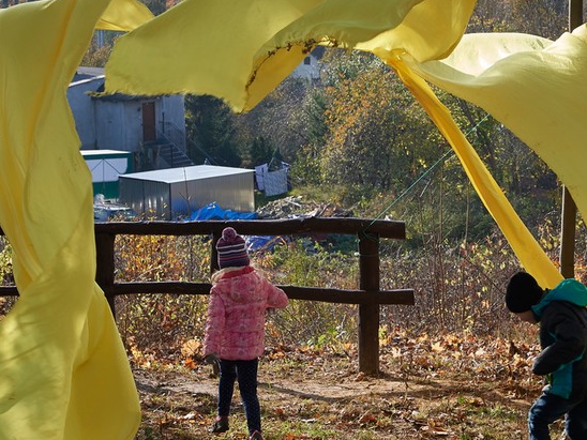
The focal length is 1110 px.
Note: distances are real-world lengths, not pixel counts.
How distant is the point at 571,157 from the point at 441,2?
1324 millimetres

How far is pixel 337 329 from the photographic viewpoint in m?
12.9

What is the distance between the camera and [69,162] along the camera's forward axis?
5461 mm

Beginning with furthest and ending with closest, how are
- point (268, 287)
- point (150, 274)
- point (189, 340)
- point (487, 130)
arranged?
point (487, 130)
point (150, 274)
point (189, 340)
point (268, 287)

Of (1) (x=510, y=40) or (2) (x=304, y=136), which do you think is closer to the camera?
(1) (x=510, y=40)

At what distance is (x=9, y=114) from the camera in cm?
571

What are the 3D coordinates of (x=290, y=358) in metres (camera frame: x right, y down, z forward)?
(-0.02, 1.24, 10.08)

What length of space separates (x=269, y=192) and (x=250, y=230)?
34.4 metres

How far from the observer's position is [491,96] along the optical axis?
5680 mm

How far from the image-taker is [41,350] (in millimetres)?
5059

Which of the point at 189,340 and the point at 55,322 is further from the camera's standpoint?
the point at 189,340

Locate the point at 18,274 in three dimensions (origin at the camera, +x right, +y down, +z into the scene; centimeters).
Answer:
(-141, 28, 598)

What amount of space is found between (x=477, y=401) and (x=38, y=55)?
4.20 m

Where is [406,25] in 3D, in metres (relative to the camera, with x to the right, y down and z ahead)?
(0.65, -1.13, 6.38)

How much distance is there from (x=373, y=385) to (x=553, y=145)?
3843mm

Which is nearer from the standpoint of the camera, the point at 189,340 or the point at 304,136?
the point at 189,340

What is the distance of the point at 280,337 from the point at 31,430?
898cm

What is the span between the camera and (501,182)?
102 feet

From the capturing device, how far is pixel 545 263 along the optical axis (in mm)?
7574

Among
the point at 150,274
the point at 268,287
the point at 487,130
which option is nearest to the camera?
the point at 268,287

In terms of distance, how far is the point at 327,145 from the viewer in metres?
39.9

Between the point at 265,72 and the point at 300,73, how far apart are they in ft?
185

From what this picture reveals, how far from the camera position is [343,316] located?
14923 mm
